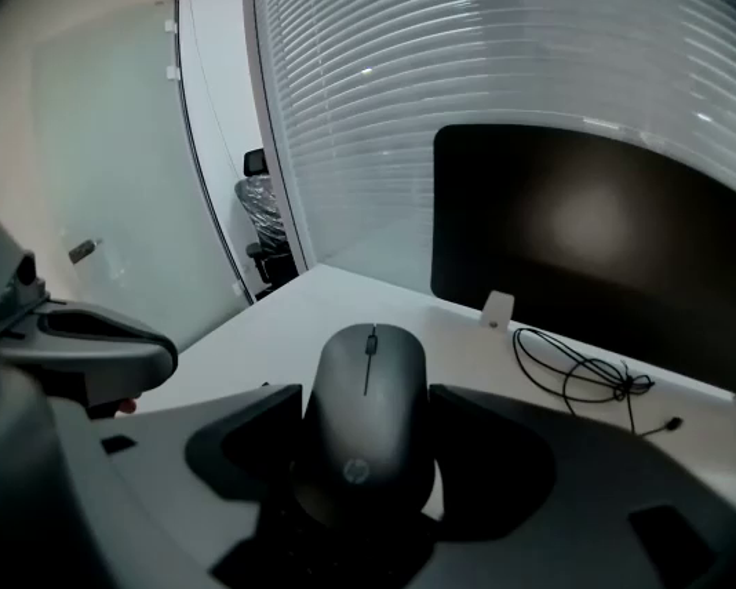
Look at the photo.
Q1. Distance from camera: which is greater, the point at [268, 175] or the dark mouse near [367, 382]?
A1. The point at [268, 175].

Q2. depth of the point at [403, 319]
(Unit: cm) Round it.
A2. 32 cm.

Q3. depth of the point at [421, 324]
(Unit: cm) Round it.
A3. 30 cm.

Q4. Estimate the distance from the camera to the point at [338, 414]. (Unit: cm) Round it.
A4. 9 cm.

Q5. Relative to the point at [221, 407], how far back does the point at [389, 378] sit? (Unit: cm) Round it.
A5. 4 cm.

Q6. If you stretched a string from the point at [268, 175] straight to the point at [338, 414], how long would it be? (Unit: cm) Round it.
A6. 150 cm.

